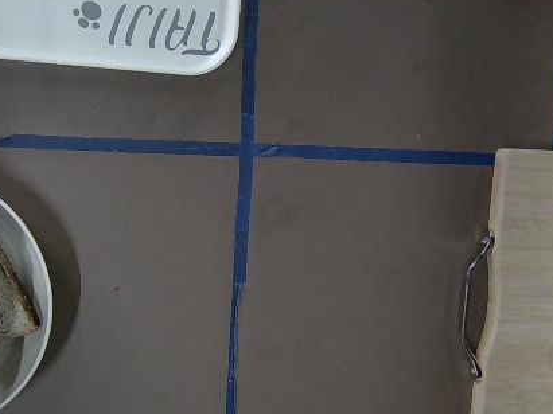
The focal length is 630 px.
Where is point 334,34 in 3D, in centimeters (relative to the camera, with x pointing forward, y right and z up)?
(46.7, 4.2, 12.6)

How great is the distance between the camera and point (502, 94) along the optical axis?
486 mm

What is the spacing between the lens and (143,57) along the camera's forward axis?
45.0 cm

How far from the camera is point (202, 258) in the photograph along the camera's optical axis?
1.546 feet

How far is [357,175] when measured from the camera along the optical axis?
479 mm

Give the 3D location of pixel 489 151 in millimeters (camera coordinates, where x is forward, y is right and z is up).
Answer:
(489, 159, 42)

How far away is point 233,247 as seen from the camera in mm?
473

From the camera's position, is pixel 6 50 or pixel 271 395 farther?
pixel 271 395

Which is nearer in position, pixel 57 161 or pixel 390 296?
pixel 57 161

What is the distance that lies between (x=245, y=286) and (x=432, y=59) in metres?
0.219

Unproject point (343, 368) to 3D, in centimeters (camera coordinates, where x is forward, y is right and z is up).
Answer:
(49.3, 5.2, -12.7)

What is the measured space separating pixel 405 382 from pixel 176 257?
20.5 centimetres

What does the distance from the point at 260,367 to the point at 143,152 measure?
0.189 m

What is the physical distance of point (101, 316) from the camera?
0.466 m

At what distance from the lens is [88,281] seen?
1.518ft

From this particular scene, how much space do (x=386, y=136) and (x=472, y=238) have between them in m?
0.104

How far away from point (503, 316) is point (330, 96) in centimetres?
21.1

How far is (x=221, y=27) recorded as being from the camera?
45.4 cm

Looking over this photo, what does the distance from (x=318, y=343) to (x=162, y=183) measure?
0.173 metres

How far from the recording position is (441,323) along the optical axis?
0.498 meters

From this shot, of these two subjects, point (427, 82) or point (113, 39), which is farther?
point (427, 82)
